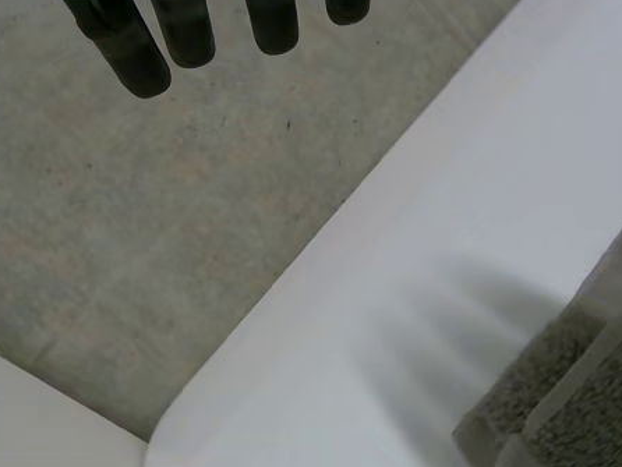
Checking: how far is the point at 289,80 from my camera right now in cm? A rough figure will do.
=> Approximately 57 centimeters
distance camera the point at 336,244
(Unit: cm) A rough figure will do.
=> Approximately 53 centimeters
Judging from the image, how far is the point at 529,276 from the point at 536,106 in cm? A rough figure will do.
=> Approximately 17 centimeters
